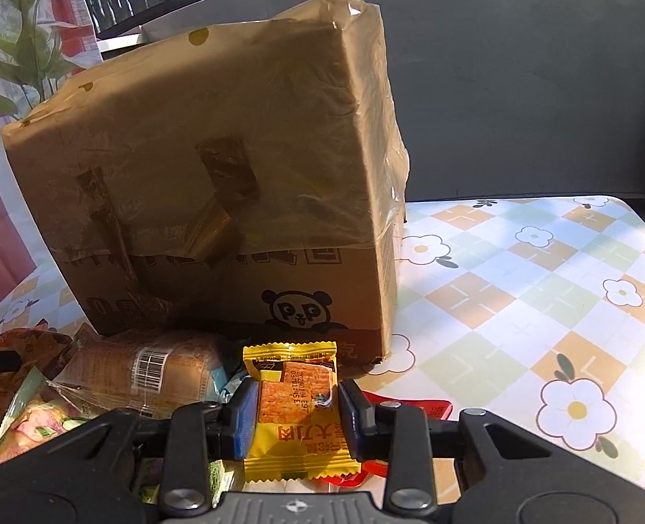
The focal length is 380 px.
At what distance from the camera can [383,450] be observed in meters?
0.091

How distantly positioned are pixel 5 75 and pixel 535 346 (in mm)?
883

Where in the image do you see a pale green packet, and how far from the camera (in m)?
[36,412], 0.159 m

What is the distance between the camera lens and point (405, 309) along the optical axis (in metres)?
0.304

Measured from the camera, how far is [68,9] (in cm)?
58.6

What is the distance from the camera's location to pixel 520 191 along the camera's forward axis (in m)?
1.464

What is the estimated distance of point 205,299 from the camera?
0.262 metres

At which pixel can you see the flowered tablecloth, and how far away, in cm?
(533, 303), 27.7 cm

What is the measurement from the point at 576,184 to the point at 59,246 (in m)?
1.759

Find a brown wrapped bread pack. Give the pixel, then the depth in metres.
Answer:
(144,370), 0.188 metres

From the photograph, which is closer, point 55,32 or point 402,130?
point 55,32

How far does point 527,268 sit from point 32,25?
93.2 cm

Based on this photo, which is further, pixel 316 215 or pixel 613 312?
pixel 613 312

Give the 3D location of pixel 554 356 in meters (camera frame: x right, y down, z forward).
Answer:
(0.162, 0.062, 0.229)

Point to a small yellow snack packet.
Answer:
(295, 407)

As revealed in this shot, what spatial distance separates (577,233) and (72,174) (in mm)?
463

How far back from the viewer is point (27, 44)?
511 millimetres

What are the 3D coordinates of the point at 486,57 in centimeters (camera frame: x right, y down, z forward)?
(60.5, -75.6, 118.4)

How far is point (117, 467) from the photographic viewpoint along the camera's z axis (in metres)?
0.059

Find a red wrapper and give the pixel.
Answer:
[436, 408]

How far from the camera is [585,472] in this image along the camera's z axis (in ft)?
0.174

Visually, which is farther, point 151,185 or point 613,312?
point 613,312
